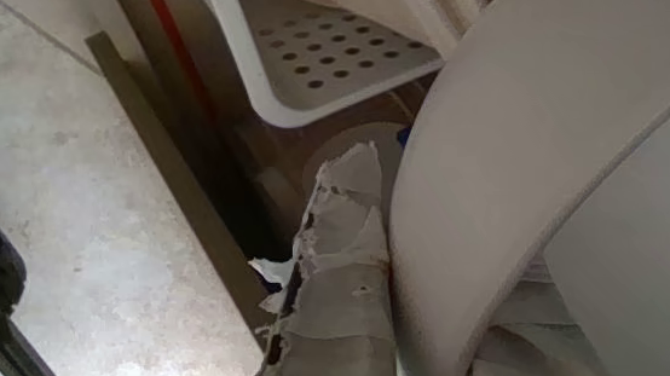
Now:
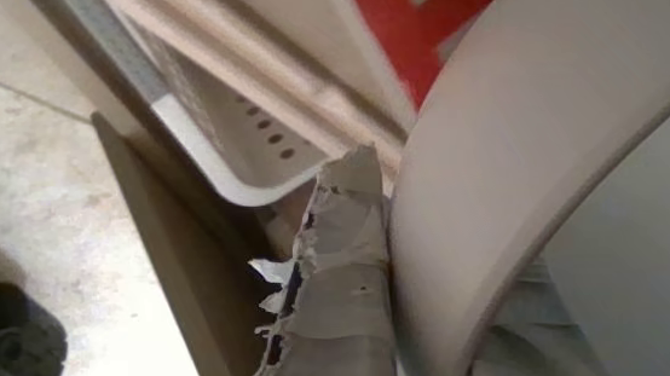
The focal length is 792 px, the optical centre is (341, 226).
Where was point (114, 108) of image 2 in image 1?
[119, 27]
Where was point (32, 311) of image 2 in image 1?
out of view
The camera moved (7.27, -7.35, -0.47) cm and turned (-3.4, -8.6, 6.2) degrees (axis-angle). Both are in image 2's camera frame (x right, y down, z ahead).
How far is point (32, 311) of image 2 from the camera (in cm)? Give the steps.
Match in image 1: out of view, so can't triangulate
Depth by eye ≈ 61.9 cm
